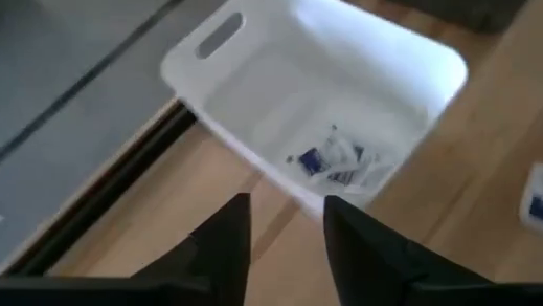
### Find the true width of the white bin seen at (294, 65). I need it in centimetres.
13.9 cm

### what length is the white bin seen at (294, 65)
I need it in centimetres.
19.7 cm

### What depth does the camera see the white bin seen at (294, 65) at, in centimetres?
33.5 cm

